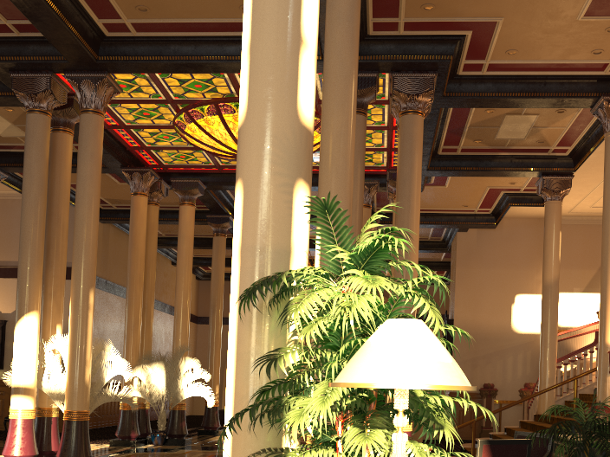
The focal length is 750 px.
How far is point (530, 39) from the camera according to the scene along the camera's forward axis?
10.8m

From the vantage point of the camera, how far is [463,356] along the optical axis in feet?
68.5

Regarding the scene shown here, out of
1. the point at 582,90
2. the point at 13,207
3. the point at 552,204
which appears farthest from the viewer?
the point at 13,207

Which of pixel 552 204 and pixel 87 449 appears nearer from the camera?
pixel 87 449

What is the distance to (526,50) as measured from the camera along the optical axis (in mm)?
11169

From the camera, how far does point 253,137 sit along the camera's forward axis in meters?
3.48

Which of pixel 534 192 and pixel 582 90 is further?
pixel 534 192

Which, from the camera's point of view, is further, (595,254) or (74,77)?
(595,254)

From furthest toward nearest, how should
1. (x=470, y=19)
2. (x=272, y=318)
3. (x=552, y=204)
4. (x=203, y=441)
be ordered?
(x=203, y=441)
(x=552, y=204)
(x=470, y=19)
(x=272, y=318)

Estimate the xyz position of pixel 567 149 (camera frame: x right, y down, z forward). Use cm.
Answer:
(518, -154, 1523)

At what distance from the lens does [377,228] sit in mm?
23084

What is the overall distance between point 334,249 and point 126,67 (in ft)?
30.3

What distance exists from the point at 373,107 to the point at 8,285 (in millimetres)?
11754

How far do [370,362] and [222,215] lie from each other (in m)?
18.7

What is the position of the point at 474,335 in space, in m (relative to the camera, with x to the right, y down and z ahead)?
(4.84, 2.99, 20.98)

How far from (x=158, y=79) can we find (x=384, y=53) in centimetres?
381

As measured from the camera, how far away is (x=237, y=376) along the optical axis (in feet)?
10.7

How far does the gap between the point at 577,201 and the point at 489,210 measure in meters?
2.21

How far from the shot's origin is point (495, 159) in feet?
51.7

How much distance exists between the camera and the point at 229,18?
10651 millimetres

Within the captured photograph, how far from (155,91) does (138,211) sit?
3.92 m

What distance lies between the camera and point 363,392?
280 cm

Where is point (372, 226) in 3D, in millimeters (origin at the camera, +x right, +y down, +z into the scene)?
(274, -6, 3101)
